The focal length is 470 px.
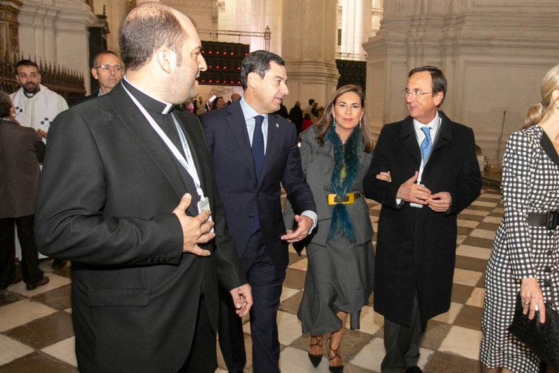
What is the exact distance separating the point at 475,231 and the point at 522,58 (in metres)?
6.46

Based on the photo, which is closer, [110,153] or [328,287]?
[110,153]

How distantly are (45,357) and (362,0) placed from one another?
30.2m

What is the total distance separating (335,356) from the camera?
3.08 meters

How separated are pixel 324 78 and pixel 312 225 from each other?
17138 millimetres

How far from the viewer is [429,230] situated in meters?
2.58

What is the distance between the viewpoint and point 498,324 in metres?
2.21

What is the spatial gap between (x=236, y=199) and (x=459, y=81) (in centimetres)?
1041

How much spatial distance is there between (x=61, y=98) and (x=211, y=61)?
17.7 meters

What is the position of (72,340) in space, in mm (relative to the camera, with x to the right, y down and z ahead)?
(-1464, 1115, 3665)

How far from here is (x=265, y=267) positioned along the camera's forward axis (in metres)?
2.50

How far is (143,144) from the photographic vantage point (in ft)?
4.93

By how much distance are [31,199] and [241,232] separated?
2857mm

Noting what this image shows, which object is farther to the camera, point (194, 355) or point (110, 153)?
point (194, 355)

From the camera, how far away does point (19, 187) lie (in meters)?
4.46

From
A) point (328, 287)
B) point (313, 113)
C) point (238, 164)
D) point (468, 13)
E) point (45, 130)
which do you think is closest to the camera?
point (238, 164)

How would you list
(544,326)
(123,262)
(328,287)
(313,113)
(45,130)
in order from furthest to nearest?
(313,113) > (45,130) > (328,287) > (544,326) > (123,262)

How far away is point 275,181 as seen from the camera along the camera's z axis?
2.51 m

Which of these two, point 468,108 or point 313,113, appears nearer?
point 468,108

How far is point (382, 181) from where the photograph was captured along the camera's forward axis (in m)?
2.67

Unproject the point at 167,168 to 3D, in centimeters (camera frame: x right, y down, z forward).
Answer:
(-33, -5, 153)

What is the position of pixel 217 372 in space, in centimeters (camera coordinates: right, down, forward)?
(-39, 123, 320)

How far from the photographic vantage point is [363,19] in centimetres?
2966
